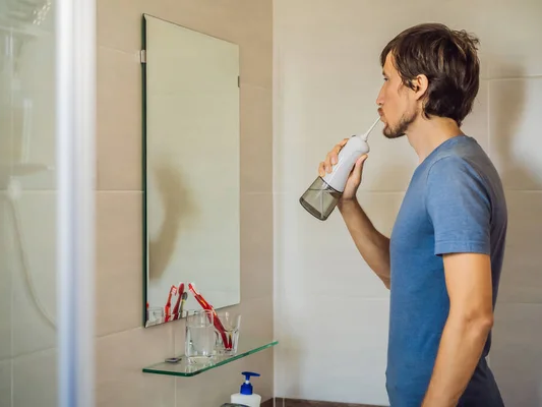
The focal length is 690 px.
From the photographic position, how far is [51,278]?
63 centimetres

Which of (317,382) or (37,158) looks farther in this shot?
(317,382)

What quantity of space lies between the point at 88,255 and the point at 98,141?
761 millimetres

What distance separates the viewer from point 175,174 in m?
1.56

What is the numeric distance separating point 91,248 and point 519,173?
4.82 ft

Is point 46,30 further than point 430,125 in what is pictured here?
No

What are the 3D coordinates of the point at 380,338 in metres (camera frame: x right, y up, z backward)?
(0.31, -0.38, -1.95)

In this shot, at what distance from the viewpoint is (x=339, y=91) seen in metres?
1.98

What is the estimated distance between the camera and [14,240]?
68 cm

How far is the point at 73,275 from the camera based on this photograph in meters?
0.60

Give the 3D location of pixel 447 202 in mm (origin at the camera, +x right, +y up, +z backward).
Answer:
(298, 1, -1159)

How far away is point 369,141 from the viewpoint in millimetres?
1959

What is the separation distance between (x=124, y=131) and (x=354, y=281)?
2.80 feet

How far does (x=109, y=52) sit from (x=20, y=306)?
80cm

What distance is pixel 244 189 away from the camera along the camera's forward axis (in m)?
1.89

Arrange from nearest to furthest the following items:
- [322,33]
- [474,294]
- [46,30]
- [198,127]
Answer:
[46,30] → [474,294] → [198,127] → [322,33]

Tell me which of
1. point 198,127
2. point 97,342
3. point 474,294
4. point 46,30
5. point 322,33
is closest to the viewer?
point 46,30

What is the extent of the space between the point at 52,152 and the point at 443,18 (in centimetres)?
151

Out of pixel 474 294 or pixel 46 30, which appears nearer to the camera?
pixel 46 30

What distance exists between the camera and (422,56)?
1.35 m

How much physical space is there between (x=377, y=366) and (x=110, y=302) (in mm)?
889

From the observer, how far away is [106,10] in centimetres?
136

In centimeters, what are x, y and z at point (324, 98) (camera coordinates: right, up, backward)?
(16, 30, -199)
